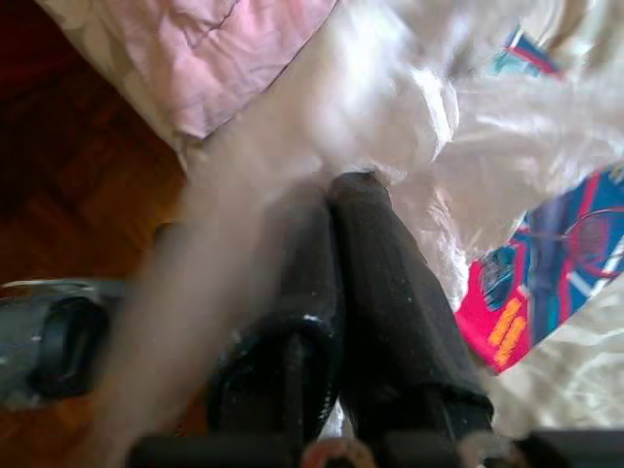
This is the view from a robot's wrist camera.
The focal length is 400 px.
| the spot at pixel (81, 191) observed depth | 0.861 m |
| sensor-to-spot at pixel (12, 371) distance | 0.269 m |
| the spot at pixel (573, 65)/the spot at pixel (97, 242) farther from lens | the spot at pixel (97, 242) |
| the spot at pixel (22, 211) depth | 0.871 m |
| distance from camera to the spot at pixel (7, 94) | 0.822 m |
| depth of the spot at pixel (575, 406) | 0.252 m |
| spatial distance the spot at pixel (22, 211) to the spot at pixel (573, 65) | 1.034 m |
